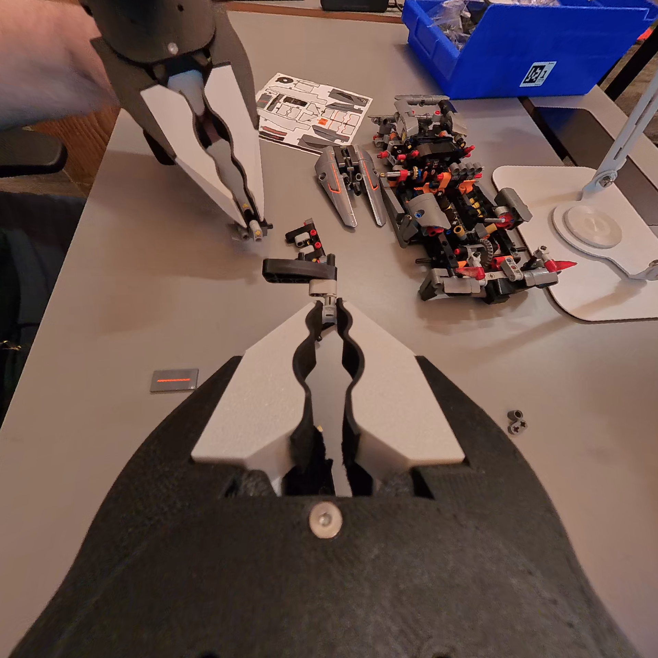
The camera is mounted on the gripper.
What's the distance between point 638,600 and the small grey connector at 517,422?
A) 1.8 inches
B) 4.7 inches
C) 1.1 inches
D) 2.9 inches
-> B
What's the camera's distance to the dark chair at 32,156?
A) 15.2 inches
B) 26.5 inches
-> A
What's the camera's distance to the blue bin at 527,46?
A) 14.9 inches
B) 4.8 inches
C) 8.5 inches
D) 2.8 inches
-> A
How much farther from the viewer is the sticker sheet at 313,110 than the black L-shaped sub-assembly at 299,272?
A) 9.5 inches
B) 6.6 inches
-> A
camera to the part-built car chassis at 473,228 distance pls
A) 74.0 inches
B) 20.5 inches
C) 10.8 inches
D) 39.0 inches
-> C
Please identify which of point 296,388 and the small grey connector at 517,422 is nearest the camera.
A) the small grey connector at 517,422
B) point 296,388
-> B
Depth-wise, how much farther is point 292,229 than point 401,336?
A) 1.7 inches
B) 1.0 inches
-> A
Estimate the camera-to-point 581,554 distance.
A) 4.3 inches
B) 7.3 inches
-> B
